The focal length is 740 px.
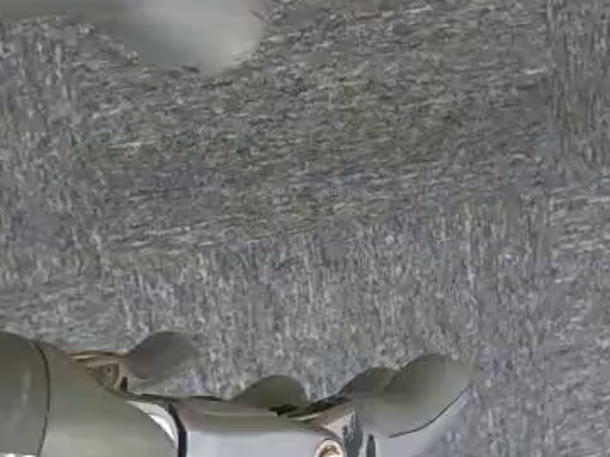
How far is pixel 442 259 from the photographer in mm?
870

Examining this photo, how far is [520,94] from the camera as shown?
2.746ft

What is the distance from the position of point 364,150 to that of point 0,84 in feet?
1.257

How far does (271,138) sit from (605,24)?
1.335 ft

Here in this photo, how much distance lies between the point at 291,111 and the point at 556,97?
312 mm

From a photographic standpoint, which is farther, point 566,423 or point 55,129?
point 566,423

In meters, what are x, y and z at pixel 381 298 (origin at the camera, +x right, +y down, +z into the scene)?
(0.088, 0.080, 0.865)

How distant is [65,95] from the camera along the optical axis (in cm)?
72.0

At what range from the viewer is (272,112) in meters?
0.775

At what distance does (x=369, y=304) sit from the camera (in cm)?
86.4

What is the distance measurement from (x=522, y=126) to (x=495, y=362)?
0.964 ft

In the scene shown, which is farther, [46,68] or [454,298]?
[454,298]

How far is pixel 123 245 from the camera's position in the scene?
30.55 inches

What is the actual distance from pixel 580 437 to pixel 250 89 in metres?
0.634

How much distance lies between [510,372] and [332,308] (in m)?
0.255

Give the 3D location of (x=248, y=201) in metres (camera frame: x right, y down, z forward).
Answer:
(-0.062, -0.030, 0.796)

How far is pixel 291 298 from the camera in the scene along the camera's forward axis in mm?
838

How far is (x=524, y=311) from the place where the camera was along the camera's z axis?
91.7 cm

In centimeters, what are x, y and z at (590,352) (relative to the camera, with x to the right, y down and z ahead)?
(36.2, 15.7, 95.8)

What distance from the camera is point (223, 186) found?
784mm
